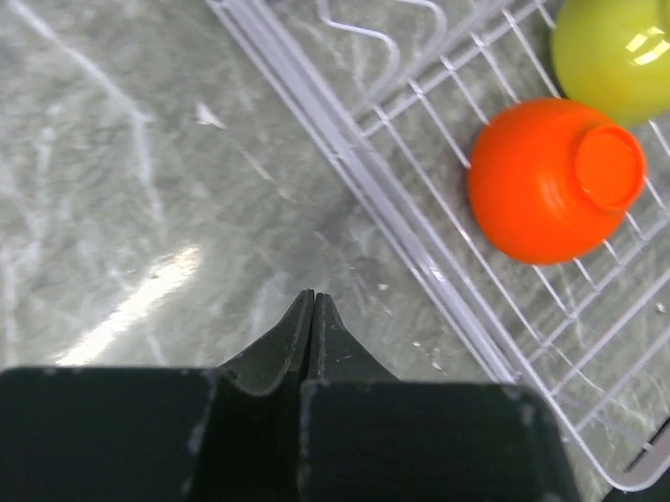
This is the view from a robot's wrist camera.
camera to the orange bowl at <557, 173> distance pls
[A] 0.113 meters [B] 0.027 meters [C] 0.231 meters [D] 0.056 meters

[C] 0.231 meters

Set the gripper width for the orange bowl at <557, 173>: how wide is it?
[A] 0.102 meters [B] 0.051 meters

[A] 0.102 meters

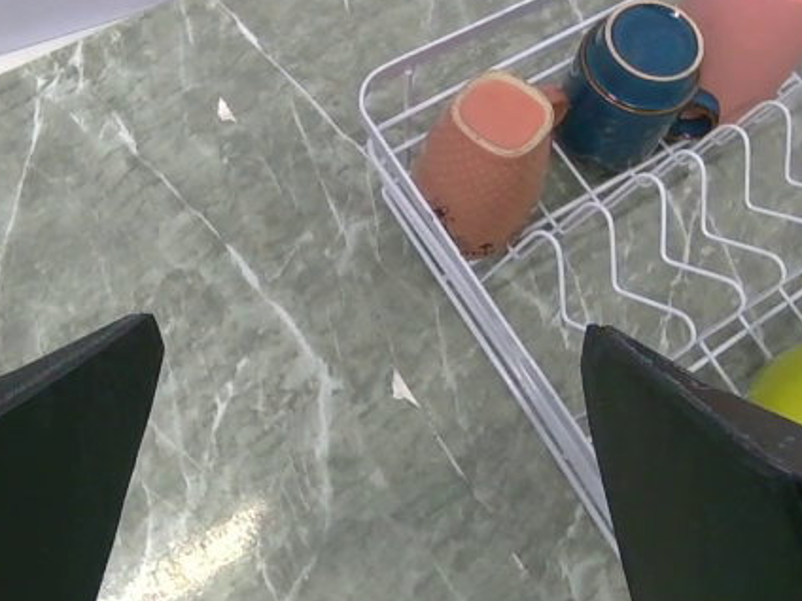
camera to the pink cup at <761, 8> distance pls
[A] 1.722 meters [B] 1.022 meters [C] 0.360 meters [D] 0.607 meters

[C] 0.360 meters

Set the gripper width for the dark navy cup at <634, 93>: how wide is it?
[A] 0.072 meters [B] 0.171 meters [C] 0.111 meters [D] 0.263 meters

[A] 0.072 meters

